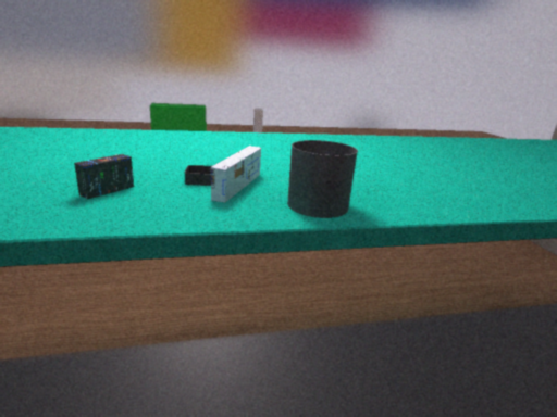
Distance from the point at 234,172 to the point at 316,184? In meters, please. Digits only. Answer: 0.119
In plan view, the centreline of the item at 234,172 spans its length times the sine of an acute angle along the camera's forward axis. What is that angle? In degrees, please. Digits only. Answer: 74
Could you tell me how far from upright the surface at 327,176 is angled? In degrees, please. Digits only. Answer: 1
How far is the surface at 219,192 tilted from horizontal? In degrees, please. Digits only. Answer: 90
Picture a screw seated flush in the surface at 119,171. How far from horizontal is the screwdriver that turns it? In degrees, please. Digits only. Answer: 0
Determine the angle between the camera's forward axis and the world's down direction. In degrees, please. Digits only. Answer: 68
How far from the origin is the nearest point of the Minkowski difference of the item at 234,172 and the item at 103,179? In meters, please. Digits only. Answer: 0.117
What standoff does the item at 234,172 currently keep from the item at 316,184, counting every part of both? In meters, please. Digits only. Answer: 0.074
